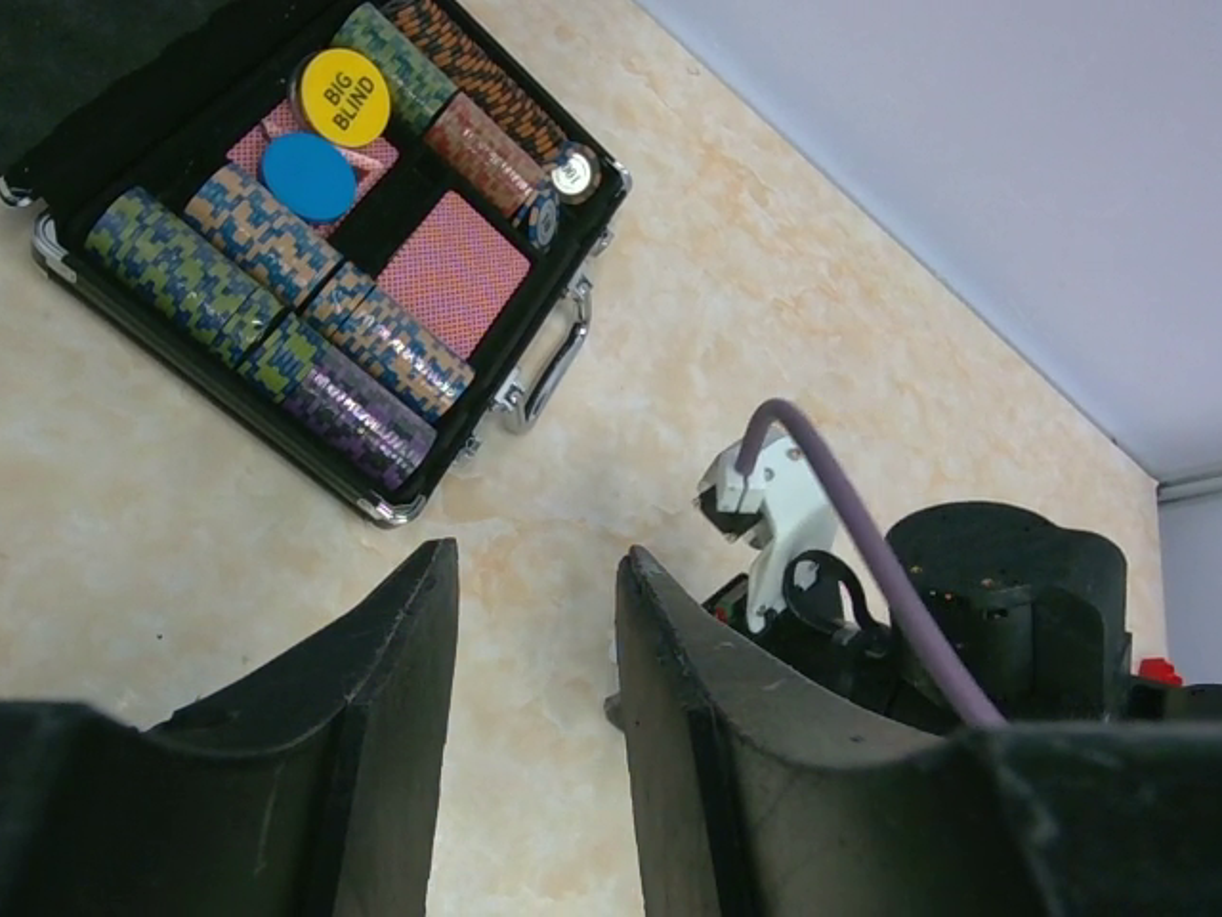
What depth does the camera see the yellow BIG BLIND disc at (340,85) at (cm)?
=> Roughly 44.2 cm from the viewpoint.
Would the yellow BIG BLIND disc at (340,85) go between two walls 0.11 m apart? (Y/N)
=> Y
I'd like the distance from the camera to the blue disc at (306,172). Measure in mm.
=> I'd say 430 mm.
